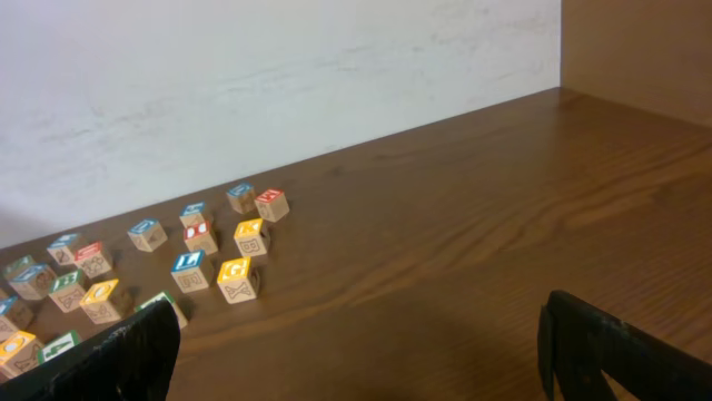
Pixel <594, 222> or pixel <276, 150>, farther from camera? pixel <276, 150>
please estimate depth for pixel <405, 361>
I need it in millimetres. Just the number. 267
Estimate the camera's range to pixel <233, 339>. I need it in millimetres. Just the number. 319
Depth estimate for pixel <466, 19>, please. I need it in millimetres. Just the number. 581
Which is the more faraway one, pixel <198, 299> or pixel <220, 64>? pixel <220, 64>
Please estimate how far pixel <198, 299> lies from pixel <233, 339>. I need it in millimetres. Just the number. 79
